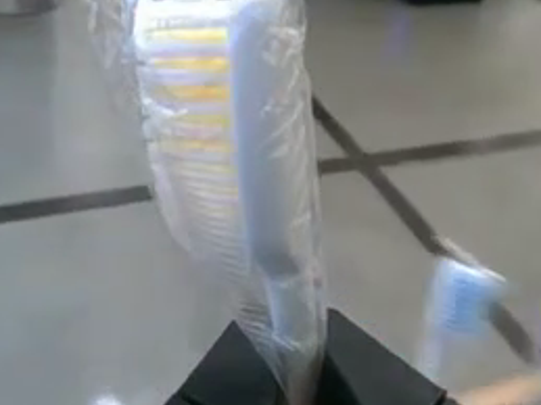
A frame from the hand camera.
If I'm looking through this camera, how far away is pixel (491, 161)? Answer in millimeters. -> 2346 millimeters
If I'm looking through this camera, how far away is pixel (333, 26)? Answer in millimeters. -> 3034 millimeters
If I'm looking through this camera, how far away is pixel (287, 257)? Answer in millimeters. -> 87 millimeters
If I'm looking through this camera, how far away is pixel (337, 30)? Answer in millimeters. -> 2998 millimeters
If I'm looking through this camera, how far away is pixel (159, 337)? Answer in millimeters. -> 1508 millimeters
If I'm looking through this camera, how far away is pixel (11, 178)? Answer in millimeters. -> 1866 millimeters
